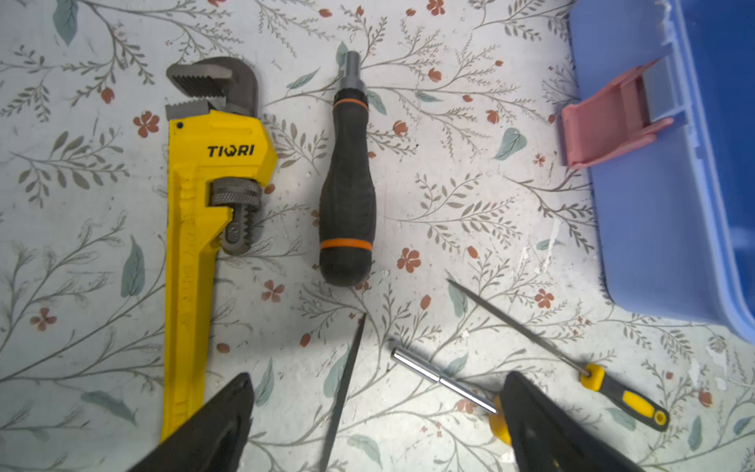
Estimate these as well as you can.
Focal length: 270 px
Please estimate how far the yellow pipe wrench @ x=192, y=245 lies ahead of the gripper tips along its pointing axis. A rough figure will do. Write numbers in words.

Seven centimetres

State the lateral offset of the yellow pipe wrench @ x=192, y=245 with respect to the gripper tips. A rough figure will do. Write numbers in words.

Left eleven centimetres

